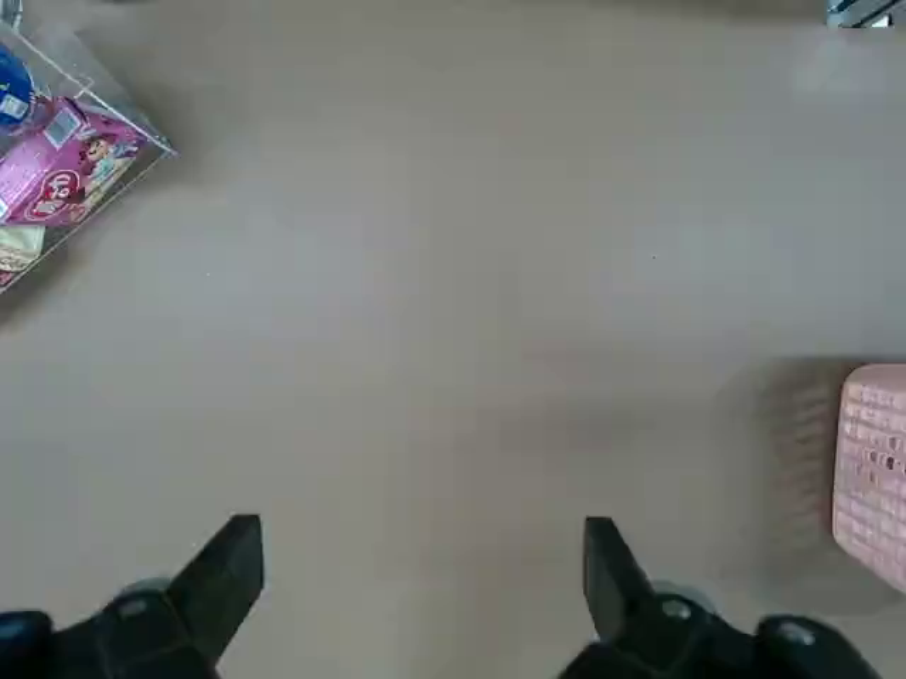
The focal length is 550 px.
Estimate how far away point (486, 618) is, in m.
0.660
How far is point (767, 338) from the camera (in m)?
0.645
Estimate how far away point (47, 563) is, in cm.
63.0
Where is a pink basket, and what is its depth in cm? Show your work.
Pixel: (876, 471)
Edges: (868, 364), (868, 567)
Span in pixels = 567 − 364 = 203 px
Physical span ≈ 23.0 cm
Depth = focal length × physical span ÷ span in pixels = 550 × 23.0 ÷ 203 = 62.3 cm
